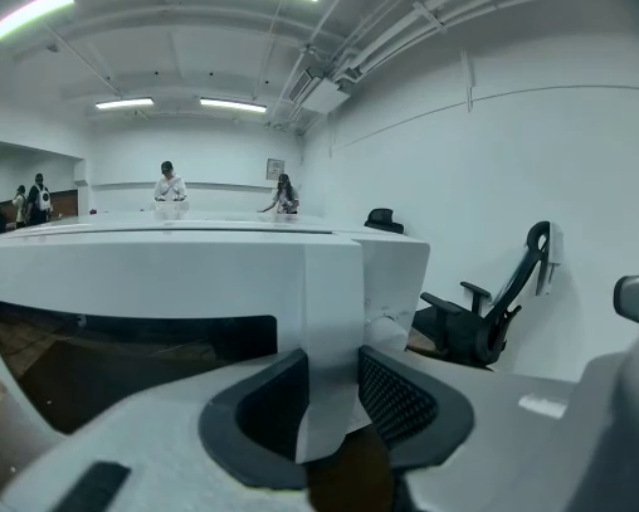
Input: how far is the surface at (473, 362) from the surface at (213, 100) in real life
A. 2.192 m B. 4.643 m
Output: B.
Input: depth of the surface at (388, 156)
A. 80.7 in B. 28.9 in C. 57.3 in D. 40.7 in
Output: A.
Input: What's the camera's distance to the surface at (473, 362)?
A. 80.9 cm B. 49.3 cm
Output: A.
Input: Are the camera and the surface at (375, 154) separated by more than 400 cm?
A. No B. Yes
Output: A.
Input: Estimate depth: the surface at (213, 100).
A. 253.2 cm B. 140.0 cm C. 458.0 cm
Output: A.
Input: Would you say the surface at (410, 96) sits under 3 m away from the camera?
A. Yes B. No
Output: A.
